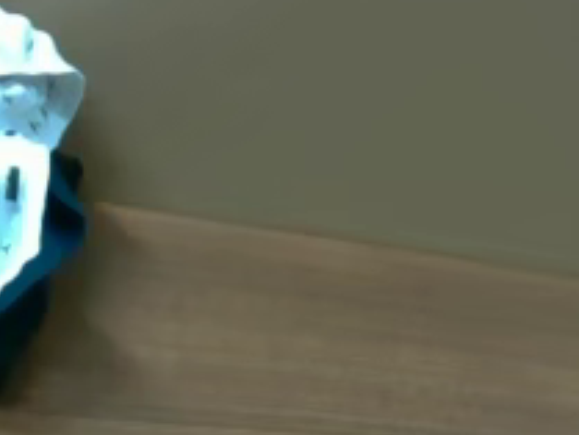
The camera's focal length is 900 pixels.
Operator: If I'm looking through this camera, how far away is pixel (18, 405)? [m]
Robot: Its depth is about 0.400 m.
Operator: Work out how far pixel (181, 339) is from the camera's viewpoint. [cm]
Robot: About 47.7 cm from the camera.
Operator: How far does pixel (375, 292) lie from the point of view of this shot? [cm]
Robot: It's roughly 57.3 cm from the lens.
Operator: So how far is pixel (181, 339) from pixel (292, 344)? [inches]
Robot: That's roughly 2.4 in.
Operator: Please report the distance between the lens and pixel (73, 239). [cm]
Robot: Roughly 51.8 cm from the viewpoint.
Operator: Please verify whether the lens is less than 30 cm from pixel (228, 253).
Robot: no
